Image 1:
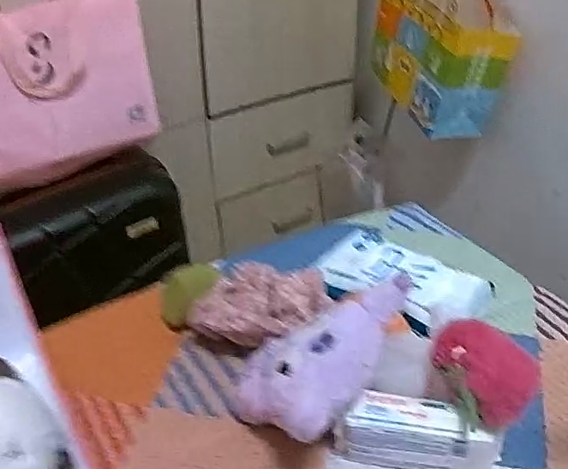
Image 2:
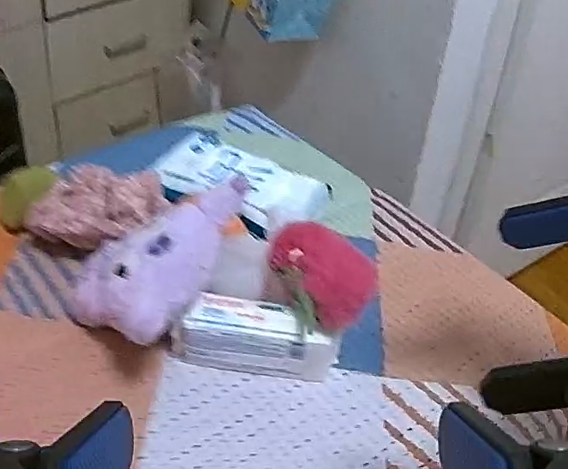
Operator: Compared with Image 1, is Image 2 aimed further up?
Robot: No
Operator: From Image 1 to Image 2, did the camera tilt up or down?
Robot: Down
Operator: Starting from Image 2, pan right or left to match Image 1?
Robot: Left
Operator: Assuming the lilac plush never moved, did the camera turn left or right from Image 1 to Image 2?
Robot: Right
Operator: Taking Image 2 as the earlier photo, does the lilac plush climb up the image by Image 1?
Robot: No
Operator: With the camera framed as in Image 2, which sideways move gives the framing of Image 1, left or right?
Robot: Left
